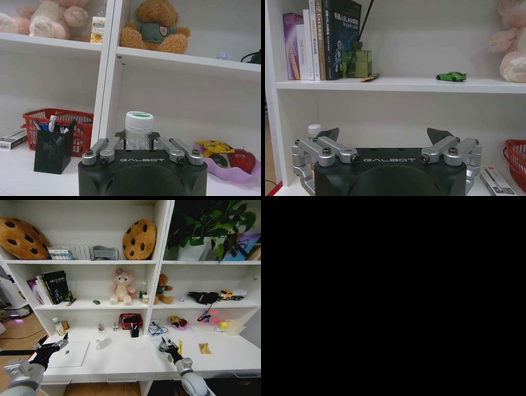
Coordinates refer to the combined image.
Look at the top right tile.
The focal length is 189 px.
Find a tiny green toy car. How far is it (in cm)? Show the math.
Location: (450, 76)
Edges: (436, 76), (466, 76)
Span in the image = 466 − 436 = 30 px
Real span ≈ 8.0 cm
Depth = focal length × real span ÷ span in the image = 189 × 8.0 ÷ 30 = 50.4 cm
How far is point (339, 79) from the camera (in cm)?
60.5
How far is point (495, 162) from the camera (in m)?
0.694
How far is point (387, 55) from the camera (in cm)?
71.0
